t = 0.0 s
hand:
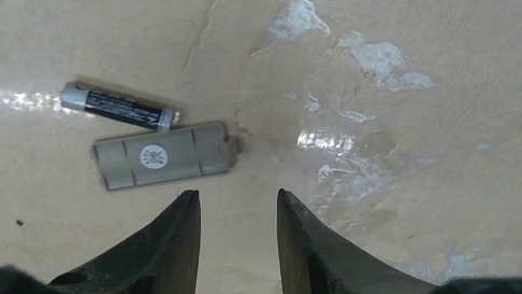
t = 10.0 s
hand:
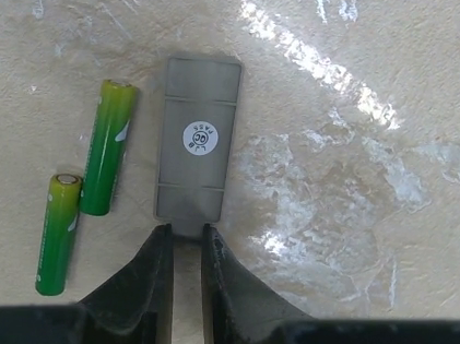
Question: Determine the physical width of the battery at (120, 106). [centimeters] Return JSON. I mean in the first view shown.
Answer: {"value_cm": 1.1}

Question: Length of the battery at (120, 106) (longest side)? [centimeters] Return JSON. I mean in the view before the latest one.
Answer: {"value_cm": 4.6}

